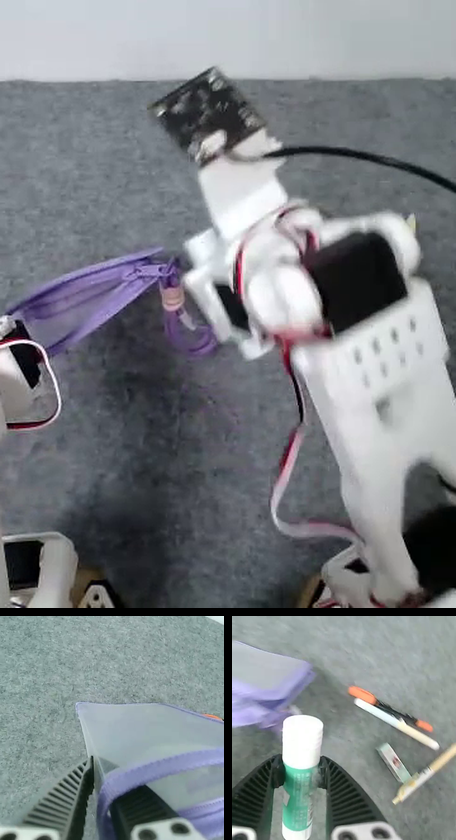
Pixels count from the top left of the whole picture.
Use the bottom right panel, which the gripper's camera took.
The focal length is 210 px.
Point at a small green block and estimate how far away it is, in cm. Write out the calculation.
Pixel: (393, 763)
Endpoints: (381, 745), (405, 780)
Span in the image = sqrt((405 - 381)^2 + (780 - 745)^2) = 42 px
True span ≈ 6.0 cm
Distance from the camera = focal length * true span / span in the image = 210 * 6.0 / 42 = 30.0 cm
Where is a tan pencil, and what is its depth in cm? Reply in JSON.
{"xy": [428, 772], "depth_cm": 31.4}
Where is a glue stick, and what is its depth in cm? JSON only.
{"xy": [302, 738], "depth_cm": 11.3}
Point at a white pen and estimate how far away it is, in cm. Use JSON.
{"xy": [396, 723], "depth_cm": 31.6}
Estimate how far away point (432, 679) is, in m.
0.337
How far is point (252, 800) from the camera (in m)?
0.092
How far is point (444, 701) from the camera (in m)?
0.333
